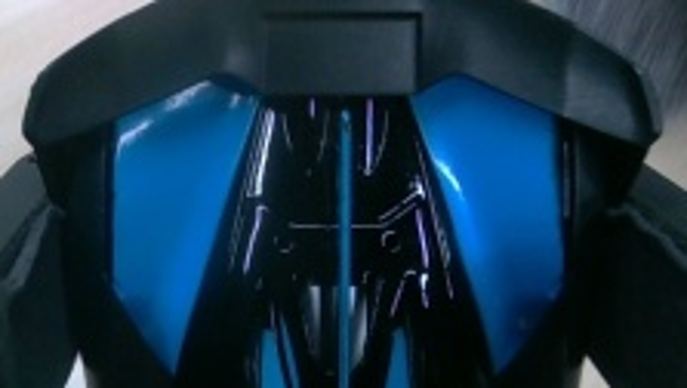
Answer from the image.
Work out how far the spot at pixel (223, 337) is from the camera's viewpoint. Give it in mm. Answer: 76 mm
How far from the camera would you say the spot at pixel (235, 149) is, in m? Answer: 0.075 m
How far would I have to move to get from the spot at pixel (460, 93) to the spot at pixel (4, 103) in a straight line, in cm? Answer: 18.5 cm
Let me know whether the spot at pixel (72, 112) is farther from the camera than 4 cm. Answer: yep
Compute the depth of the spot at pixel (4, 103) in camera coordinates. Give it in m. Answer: 0.209 m
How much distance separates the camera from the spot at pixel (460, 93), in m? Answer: 0.075 m
